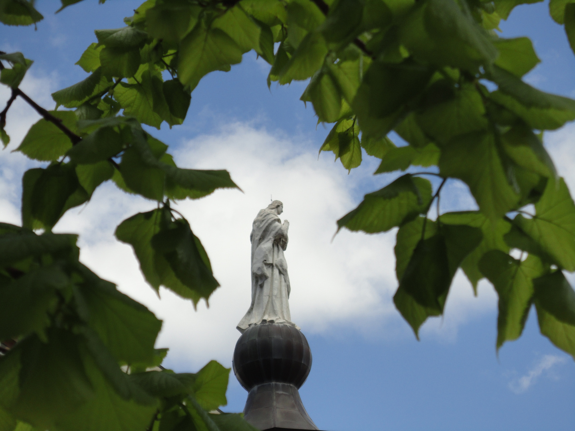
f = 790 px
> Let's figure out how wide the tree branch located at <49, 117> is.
7 mm
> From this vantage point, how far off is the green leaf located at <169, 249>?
590 mm
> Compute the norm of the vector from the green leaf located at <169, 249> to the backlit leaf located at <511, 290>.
253 mm
